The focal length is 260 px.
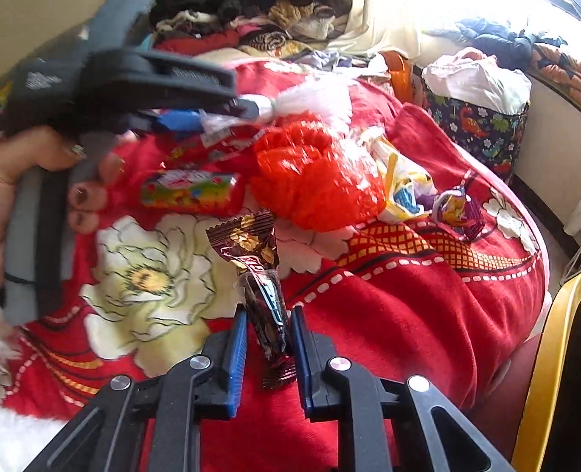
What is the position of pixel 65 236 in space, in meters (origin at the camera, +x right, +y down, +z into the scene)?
(-0.119, -0.001, 0.100)

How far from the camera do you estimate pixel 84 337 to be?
11.3cm

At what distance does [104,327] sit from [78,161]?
9.8 centimetres

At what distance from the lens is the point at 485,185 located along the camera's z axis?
0.671ft

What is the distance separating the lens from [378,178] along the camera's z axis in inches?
5.52

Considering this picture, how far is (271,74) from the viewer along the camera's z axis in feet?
1.492

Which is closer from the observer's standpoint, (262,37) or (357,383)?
(357,383)

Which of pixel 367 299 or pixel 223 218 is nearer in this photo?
pixel 367 299

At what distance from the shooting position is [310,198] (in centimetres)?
13.7

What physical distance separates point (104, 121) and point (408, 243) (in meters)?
0.193

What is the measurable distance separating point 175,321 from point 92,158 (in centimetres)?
10.2

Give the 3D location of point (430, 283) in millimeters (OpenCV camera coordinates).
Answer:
(86, 27, 140)

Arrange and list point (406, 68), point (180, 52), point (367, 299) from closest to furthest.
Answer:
point (367, 299) → point (180, 52) → point (406, 68)

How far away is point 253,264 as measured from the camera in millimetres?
117

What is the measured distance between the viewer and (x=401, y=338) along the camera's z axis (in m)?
0.128

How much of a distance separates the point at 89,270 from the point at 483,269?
29.2 cm

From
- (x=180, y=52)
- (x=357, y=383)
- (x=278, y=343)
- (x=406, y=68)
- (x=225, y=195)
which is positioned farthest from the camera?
(x=406, y=68)

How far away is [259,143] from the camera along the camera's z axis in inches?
6.82

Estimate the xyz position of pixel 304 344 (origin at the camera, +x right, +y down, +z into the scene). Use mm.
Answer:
(6, 39, 88)

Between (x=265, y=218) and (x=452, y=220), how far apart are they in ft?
0.425

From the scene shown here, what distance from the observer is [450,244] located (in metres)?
0.166

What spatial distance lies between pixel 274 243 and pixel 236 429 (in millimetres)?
92

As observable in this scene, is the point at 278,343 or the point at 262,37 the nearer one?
the point at 278,343
